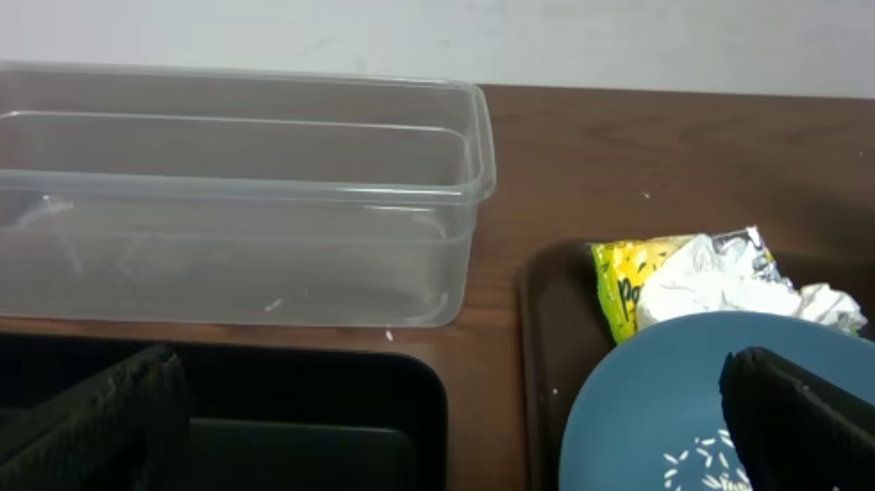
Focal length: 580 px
how far left-right is the large blue bowl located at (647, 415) relative to the hand
(in metres) Leave out the unit. Count left as positive. -> -0.087
Quick one: in the hand's frame, is the large blue bowl up or down from the tool line, and how far? (in metres) Leave out the unit. Count down as positive. -> 0.137
How far ahead, along the approach direction, is the large blue bowl from the gripper fingers? (in metres) Leave out the unit. -> 0.113
